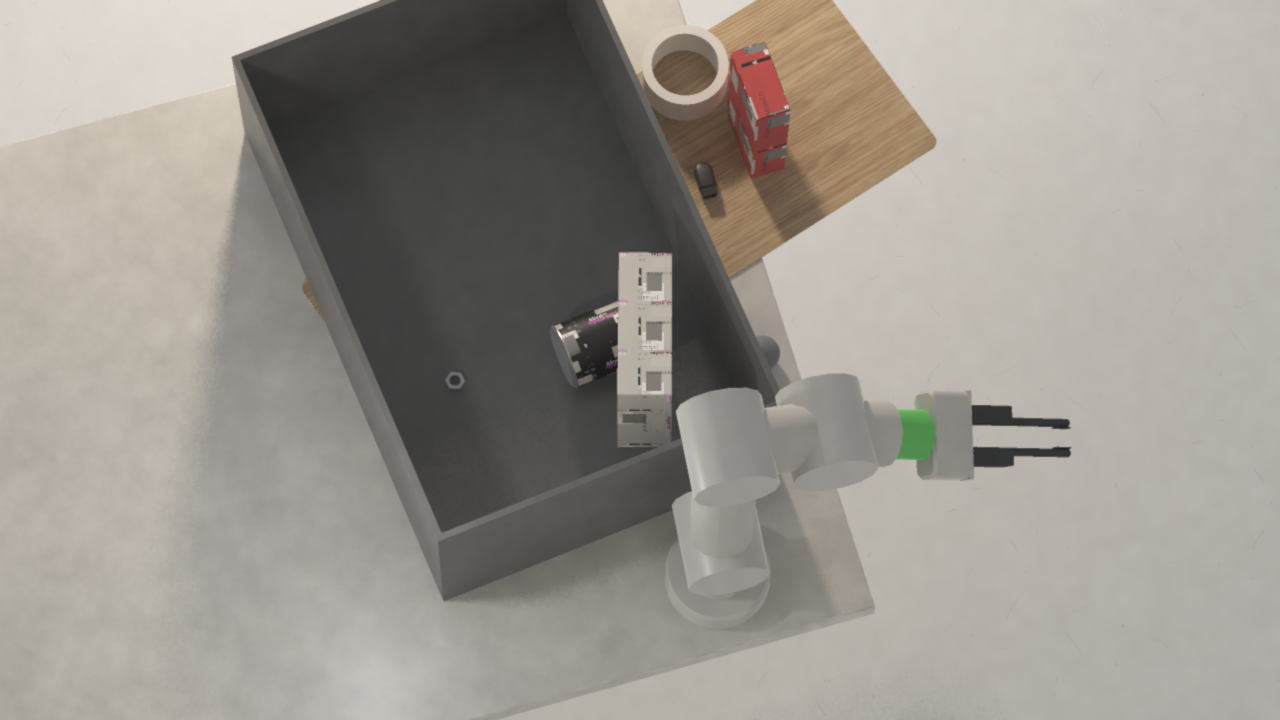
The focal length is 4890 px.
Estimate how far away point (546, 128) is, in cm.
554.7
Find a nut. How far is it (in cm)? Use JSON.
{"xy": [451, 377], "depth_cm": 544.0}
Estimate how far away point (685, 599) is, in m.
5.330
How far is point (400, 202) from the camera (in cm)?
551.5
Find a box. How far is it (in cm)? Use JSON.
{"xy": [644, 349], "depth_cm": 524.4}
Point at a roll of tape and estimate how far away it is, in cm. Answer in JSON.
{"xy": [689, 43], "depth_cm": 556.3}
